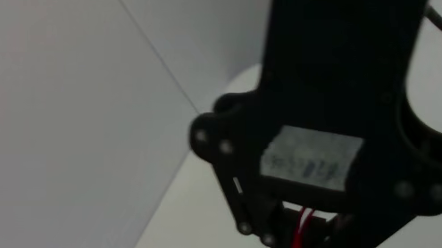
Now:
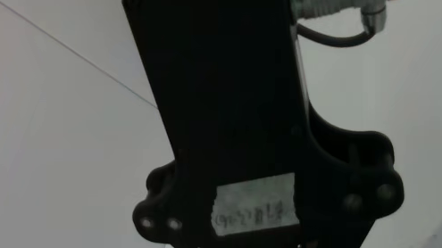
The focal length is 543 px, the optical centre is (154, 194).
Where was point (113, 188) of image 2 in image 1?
[117, 143]
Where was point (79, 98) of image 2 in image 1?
[113, 42]
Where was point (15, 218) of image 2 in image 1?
[15, 135]
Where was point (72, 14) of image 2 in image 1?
out of view
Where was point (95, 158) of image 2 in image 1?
[109, 106]
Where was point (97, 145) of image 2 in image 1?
[115, 95]
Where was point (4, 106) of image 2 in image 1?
[40, 21]
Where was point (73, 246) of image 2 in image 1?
[61, 184]
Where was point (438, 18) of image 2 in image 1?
out of view
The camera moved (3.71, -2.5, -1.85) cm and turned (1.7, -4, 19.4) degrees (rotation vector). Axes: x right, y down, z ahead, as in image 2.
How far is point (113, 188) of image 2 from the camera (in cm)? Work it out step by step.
Same point in image 1: (117, 143)
Lens distortion: small
Corrected for the turn = (117, 143) rotated by (-1.7, 4, -19.4) degrees = (142, 168)
Disparity in x = 142 − 113 = 29 px
Pixels from centre = 142 − 154 = -12 px
Depth = (focal length × move right − pixels from centre × move ahead) / disparity = (543 × 3.71 − (-12) × (-1.85)) / 29 = (2014.53 − 22.2) / 29 = 1992.33 / 29 = 68.7 cm
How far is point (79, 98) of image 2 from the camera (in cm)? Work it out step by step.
Same point in image 1: (113, 42)
Lens distortion: small
Corrected for the turn = (113, 42) rotated by (-1.7, 4, -19.4) degrees = (106, 75)
Disparity in x = 106 − 79 = 27 px
Pixels from centre = 106 − 154 = -48 px
Depth = (focal length × move right − pixels from centre × move ahead) / disparity = (543 × 3.71 − (-48) × (-1.85)) / 27 = (2014.53 − 88.8) / 27 = 1925.73 / 27 = 71.3 cm
